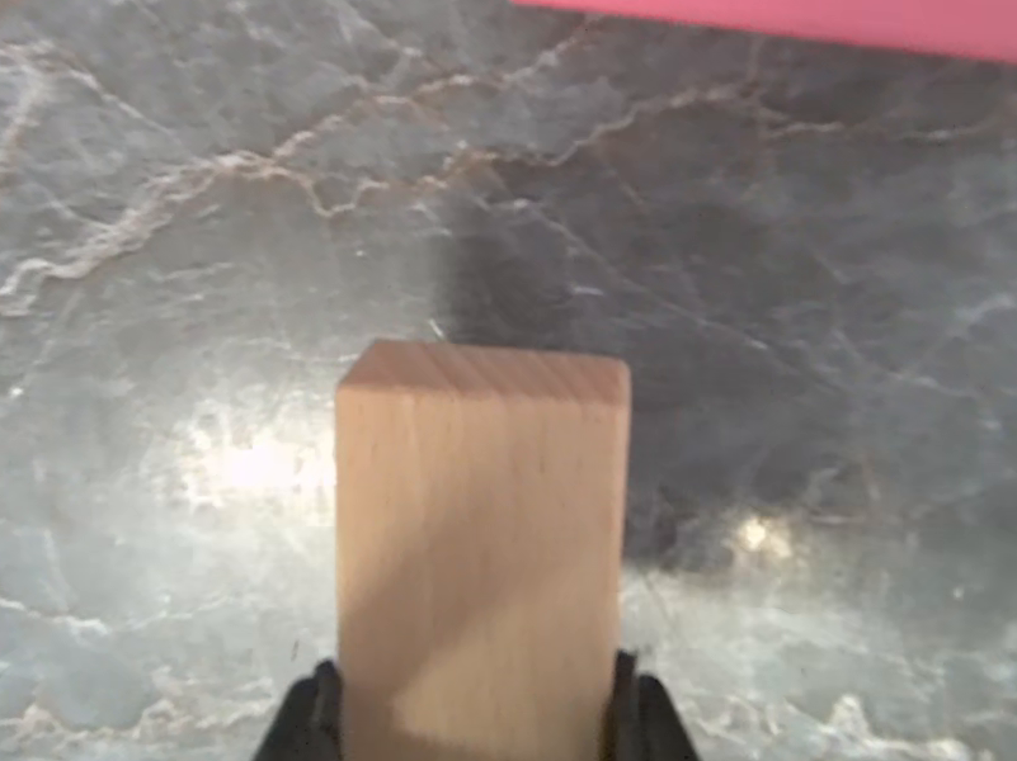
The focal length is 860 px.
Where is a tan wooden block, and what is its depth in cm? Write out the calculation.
Location: (476, 434)
Edges: (339, 637), (613, 653)
Span in pixels = √((613 - 339)² + (653 - 637)²) = 274 px
Real span ≈ 2.8 cm
Distance from the camera = focal length · real span / span in pixels = 860 · 2.8 / 274 = 8.8 cm
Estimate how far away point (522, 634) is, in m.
0.084
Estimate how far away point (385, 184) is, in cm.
10.9
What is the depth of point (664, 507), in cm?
11.3
